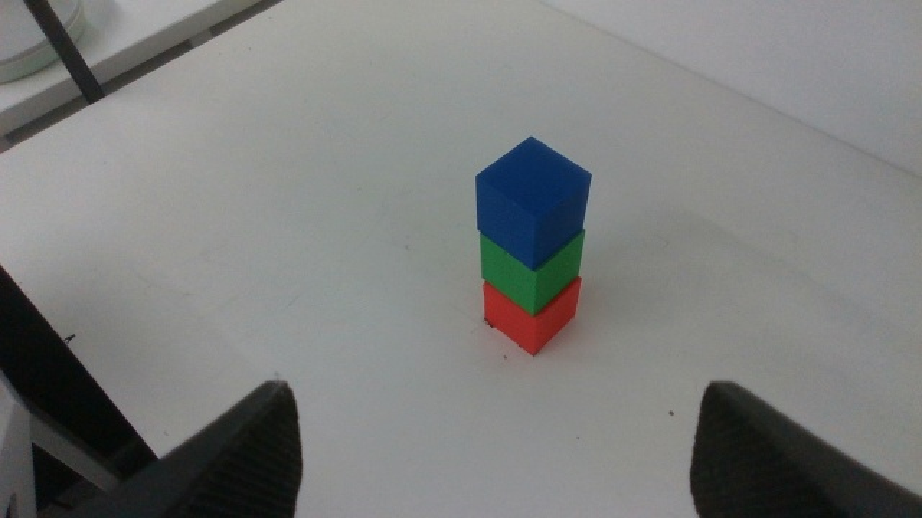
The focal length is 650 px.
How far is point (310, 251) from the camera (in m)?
0.547
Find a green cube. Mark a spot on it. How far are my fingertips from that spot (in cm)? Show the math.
Where the fingertips would meet: at (491, 437), depth ≈ 11.9 cm
Green cube: at (526, 285), depth ≈ 42.3 cm
Forward = object depth - fingertip depth = 42.3 - 11.9 = 30.4 cm
Right of the fingertips ≈ 4.2 cm
Down from the fingertips ≈ -1.7 cm
Total distance = √(forward² + right² + down²) = √(30.4² + 4.2² + (-1.7)²) = 30.7 cm
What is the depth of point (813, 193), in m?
0.582
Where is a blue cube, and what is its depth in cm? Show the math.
Position in the image: (533, 186)
Opposite edges: (487, 167), (576, 233)
Size in the image = √((576 - 487)² + (233 - 167)²) = 111 px
Actual size ≈ 7.1 cm
Distance = focal length · actual size / size in the image = 650 · 7.1 / 111 = 41.6 cm
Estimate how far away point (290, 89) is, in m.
0.679
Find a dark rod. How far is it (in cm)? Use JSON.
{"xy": [88, 79], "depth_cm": 67.4}
